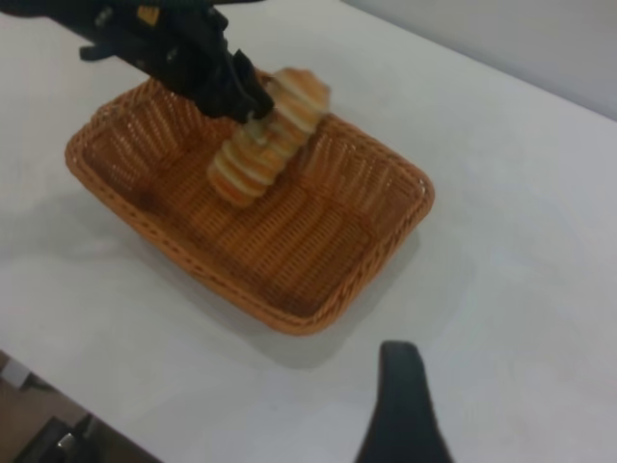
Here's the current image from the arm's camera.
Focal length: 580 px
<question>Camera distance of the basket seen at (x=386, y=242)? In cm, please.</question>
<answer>The basket seen at (x=386, y=242) is at a depth of 49.6 centimeters.</answer>
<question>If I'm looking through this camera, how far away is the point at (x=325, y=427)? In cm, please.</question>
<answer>Along the camera's viewing axis, the point at (x=325, y=427) is 51.1 centimeters out.</answer>
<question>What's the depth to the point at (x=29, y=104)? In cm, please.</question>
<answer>The scene depth at the point at (x=29, y=104) is 67.4 centimeters.</answer>
